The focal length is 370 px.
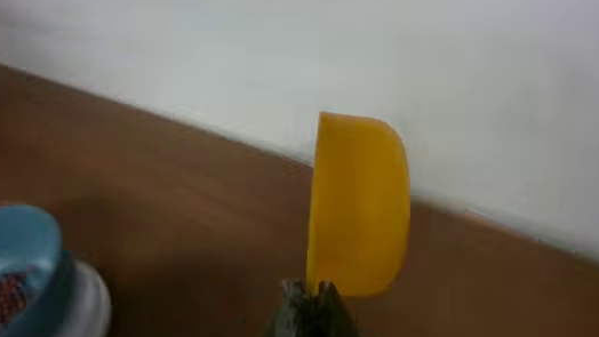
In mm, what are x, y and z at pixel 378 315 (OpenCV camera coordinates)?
(76, 140, 350)

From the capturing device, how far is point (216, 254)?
0.42 meters

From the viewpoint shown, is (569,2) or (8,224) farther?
(8,224)

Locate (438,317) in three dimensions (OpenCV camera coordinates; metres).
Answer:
(0.130, 0.139, 0.341)

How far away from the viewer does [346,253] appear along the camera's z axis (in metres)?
0.11

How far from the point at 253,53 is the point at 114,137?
0.982 feet

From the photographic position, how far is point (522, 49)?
288 millimetres

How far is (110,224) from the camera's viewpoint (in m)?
0.47

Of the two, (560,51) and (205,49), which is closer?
(560,51)

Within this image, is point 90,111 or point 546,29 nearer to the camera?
point 546,29

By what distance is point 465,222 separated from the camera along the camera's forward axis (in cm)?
41.1

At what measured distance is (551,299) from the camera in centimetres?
33.8

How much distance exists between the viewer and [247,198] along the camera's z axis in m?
0.47

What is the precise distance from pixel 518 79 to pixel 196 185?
39.1 cm

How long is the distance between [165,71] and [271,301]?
0.38 metres

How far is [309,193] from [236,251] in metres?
0.11

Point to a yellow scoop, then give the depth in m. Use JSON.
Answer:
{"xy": [356, 205], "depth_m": 0.108}

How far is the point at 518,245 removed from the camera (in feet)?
1.25
